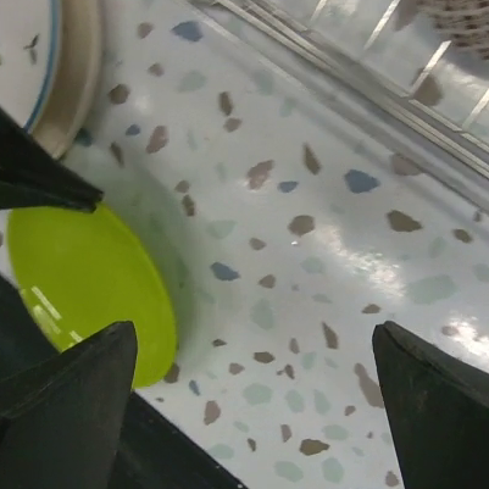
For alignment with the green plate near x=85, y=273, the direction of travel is left.
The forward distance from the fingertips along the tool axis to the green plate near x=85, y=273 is 5.4 inches.
